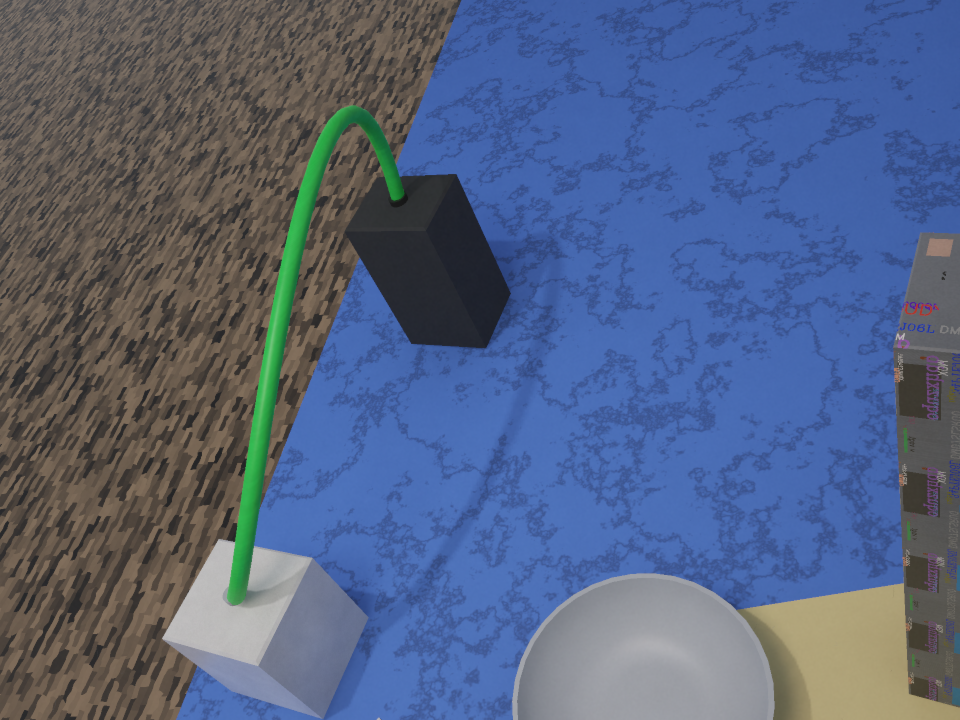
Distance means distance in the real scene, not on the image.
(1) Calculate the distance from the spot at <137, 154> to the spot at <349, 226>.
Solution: 274.7 centimetres
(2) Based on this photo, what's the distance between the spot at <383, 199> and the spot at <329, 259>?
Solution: 169.5 centimetres
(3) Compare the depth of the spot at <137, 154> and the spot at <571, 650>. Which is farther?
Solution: the spot at <137, 154>
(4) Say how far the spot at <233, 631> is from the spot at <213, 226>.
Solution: 228.5 centimetres
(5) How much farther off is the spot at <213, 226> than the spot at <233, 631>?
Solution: 212.8 centimetres
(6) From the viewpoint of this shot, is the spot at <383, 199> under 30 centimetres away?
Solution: no
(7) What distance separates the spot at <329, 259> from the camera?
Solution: 239.8 centimetres
